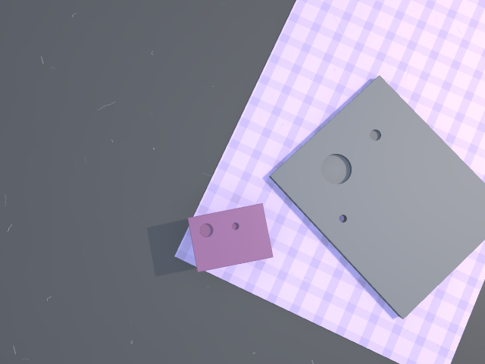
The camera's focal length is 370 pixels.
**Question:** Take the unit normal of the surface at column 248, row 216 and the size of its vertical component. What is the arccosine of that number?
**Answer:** 0 deg

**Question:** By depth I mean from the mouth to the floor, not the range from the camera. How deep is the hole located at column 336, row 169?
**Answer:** 6mm

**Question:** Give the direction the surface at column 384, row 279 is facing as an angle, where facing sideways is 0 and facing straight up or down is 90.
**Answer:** 90 deg

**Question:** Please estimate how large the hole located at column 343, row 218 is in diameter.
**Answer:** 8mm

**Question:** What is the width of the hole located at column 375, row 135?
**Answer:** 12mm

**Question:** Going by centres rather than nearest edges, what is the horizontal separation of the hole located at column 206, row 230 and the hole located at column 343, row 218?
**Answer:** 133mm

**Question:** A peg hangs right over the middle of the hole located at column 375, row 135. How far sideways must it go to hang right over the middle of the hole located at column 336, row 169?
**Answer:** 54mm

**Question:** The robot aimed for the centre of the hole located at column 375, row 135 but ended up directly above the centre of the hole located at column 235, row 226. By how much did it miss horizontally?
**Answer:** 169mm

